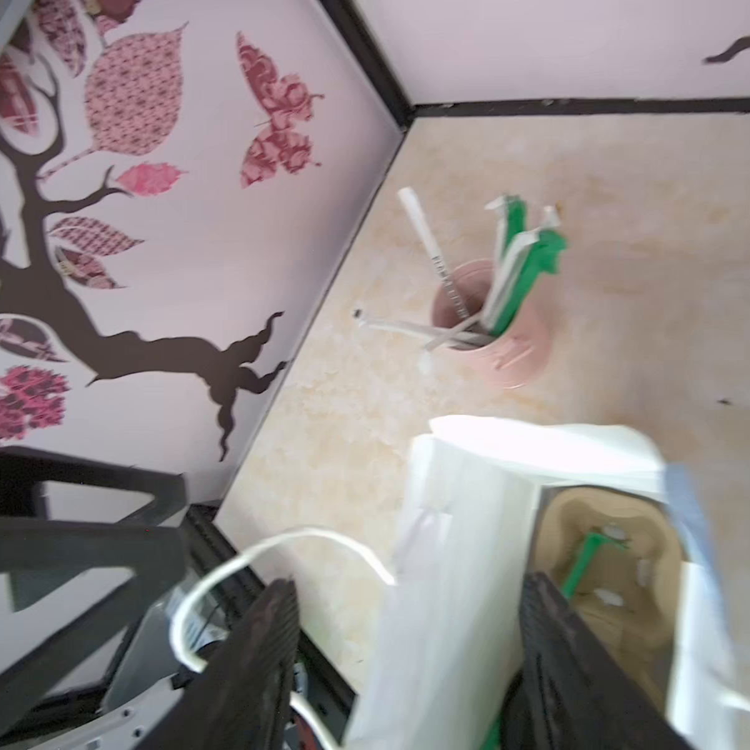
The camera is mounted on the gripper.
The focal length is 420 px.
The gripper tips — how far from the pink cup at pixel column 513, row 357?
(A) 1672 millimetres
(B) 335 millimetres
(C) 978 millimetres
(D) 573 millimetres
B
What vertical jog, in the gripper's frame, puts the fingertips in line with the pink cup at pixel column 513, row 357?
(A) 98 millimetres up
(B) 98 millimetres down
B
